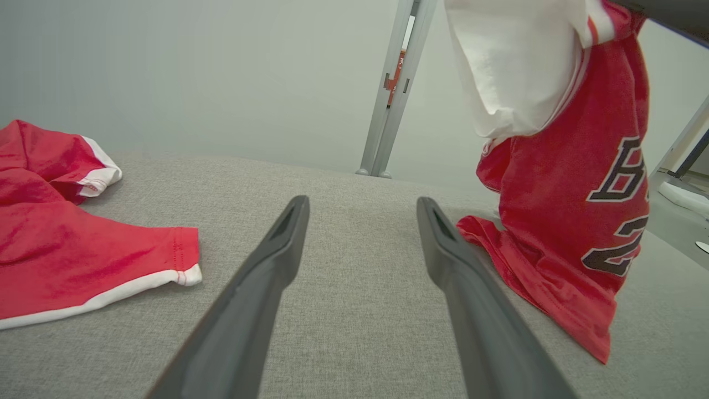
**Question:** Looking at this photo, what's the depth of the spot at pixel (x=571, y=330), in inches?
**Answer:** 9.4

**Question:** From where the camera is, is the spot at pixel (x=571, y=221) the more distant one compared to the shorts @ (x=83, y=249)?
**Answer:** yes

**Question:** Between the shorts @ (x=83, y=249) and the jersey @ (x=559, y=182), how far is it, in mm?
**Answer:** 400

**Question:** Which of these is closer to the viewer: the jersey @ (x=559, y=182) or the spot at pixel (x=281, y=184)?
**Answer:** jersey @ (x=559, y=182)

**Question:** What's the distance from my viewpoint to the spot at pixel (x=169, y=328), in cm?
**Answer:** 18.4

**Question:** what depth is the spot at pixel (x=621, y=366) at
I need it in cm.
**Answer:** 22.9

